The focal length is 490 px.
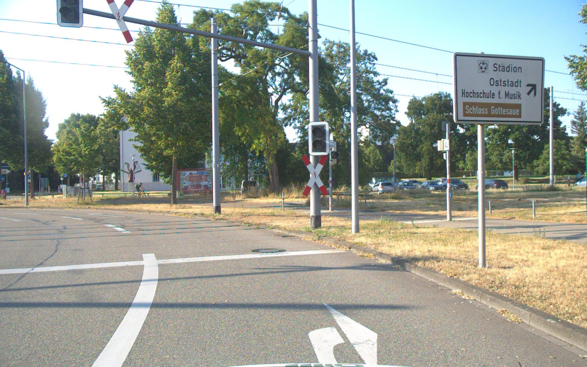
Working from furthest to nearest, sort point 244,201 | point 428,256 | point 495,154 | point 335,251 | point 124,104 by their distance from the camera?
point 495,154
point 244,201
point 124,104
point 335,251
point 428,256

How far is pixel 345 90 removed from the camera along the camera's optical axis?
44122mm

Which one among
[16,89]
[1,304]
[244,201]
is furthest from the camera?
[16,89]

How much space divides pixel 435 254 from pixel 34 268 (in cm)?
745

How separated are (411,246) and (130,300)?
5.88m

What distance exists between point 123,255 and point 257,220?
8950mm

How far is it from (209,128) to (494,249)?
20.1 metres

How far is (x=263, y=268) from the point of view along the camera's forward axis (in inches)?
347

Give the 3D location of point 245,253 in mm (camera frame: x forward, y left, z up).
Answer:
(10724, 1147, -1520)

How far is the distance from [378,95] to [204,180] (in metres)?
16.9

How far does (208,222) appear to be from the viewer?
64.9ft

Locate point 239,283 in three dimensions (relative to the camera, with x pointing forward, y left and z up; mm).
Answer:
(7464, 886, -1486)

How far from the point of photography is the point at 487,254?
373 inches

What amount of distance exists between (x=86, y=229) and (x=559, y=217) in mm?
16304

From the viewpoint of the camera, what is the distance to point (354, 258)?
32.4 ft

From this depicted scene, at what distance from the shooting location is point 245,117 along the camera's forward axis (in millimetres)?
31449

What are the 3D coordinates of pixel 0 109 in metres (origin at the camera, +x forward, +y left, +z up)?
(37.85, 22.87, 5.22)

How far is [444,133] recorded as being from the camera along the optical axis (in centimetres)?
1866

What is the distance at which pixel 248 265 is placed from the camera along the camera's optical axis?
9126 millimetres

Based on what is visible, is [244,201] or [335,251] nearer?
[335,251]

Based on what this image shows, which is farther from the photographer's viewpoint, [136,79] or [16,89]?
[16,89]

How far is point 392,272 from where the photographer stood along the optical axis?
839 centimetres

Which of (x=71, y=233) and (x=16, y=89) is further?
(x=16, y=89)
